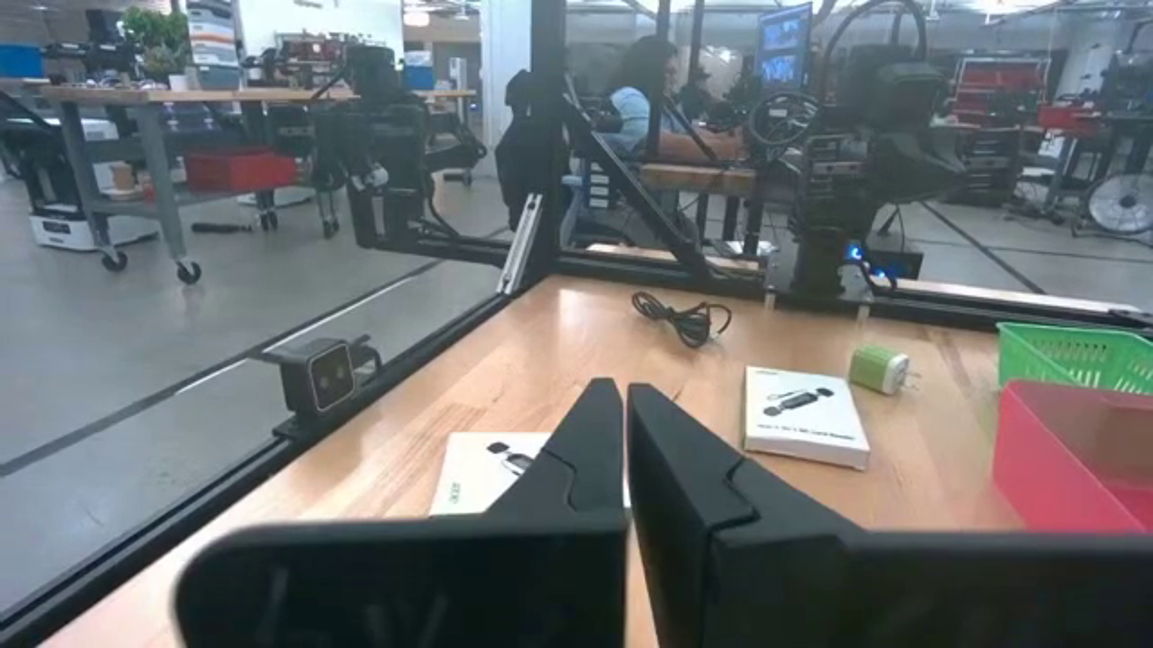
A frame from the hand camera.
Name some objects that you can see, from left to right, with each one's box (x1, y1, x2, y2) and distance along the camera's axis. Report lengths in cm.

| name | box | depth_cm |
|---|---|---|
| green potted plant | [123, 7, 191, 83] | 266.7 |
| red toolbox | [186, 148, 297, 191] | 327.2 |
| small black camera | [276, 338, 357, 416] | 41.9 |
| white product box | [429, 432, 551, 517] | 36.8 |
| black coiled cable | [632, 292, 731, 349] | 60.9 |
| white product box | [742, 367, 870, 470] | 44.6 |
| green and white charger | [849, 346, 910, 394] | 51.4 |
| pink plastic bin | [993, 382, 1153, 533] | 31.5 |
| green plastic basket | [998, 322, 1153, 394] | 51.2 |
| red toolbox | [1038, 106, 1099, 137] | 387.4 |

